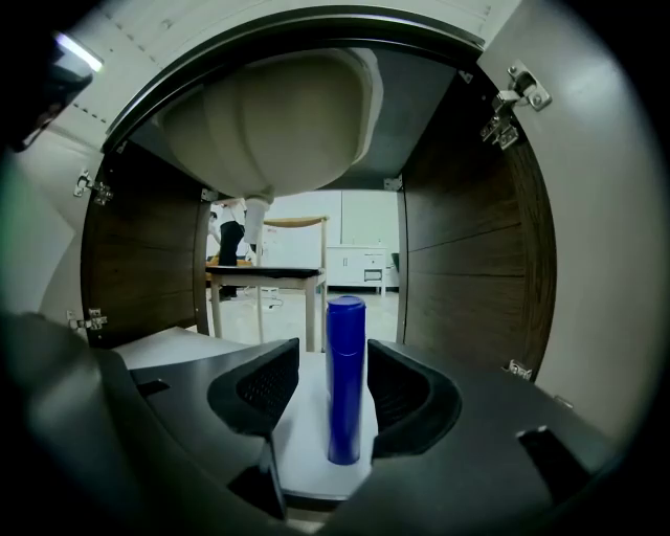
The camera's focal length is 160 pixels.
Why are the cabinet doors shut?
The cabinet doors aren't shut; they are open.
I'm wondering how far the spot at (345, 267) is from the tall blue bottle at (344, 378). (Unit: m)
~2.33 meters
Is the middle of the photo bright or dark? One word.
Bright
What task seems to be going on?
A gripper seems to be picking up or placing an object inside a cabinet under a sink.
